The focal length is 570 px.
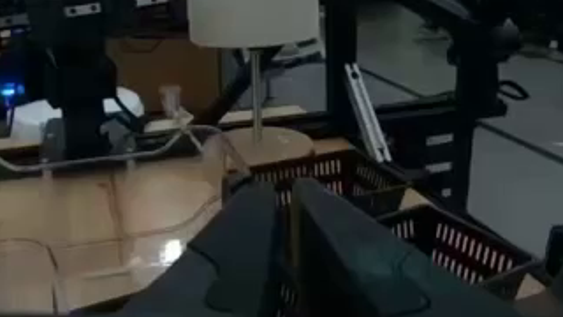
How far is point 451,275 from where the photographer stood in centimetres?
7.1

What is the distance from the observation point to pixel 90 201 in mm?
640

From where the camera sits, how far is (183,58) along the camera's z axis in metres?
2.18

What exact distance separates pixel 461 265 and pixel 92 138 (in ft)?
1.54

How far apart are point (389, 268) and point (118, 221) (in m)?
0.56

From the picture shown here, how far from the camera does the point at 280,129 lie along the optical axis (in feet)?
2.62

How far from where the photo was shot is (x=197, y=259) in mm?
72

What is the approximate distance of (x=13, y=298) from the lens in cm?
46.6

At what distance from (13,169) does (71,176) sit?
78 mm

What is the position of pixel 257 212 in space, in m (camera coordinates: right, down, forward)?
(-0.004, 0.008, 0.088)

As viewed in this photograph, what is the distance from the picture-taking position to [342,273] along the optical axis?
3.07 inches

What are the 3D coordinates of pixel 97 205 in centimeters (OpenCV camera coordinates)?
(-20.6, 5.2, 63.0)

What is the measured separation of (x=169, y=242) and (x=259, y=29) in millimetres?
250

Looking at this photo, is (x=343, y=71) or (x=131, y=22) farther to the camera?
(x=343, y=71)

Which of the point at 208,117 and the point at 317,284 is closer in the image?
the point at 317,284

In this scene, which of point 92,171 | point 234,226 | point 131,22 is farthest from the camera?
point 92,171

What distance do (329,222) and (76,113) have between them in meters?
0.70

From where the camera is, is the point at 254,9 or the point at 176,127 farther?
the point at 176,127

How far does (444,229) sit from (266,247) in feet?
1.58

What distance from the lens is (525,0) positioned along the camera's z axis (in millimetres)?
861

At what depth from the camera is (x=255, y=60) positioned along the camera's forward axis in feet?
2.33

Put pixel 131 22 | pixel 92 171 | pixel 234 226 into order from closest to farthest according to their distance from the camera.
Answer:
pixel 234 226 < pixel 131 22 < pixel 92 171

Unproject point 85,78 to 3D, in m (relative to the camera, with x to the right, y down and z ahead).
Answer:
(-0.253, -0.103, 0.711)
